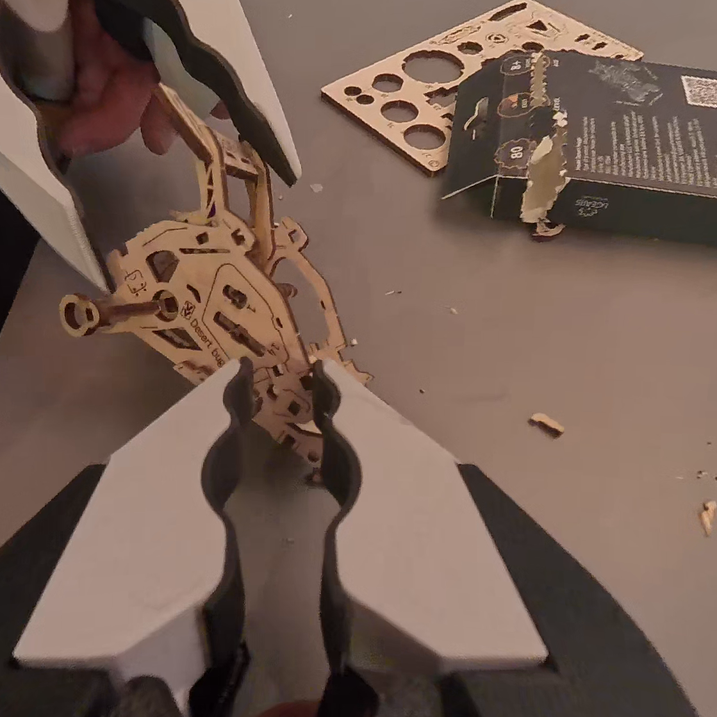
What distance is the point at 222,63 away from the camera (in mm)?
166

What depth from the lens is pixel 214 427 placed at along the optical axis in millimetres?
99

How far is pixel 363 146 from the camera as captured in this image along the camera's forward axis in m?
0.286

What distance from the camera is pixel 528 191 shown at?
24.4cm

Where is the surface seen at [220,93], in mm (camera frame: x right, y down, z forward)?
(-48, -86, 177)

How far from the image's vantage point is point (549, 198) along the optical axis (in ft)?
0.809

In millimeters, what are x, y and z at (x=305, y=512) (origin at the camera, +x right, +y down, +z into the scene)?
(-20, 54, 170)

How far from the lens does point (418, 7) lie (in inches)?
14.64

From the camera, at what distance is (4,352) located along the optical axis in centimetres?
19.1

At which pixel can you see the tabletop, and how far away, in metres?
(600,397), 0.209 metres

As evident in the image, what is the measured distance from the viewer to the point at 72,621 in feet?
0.192
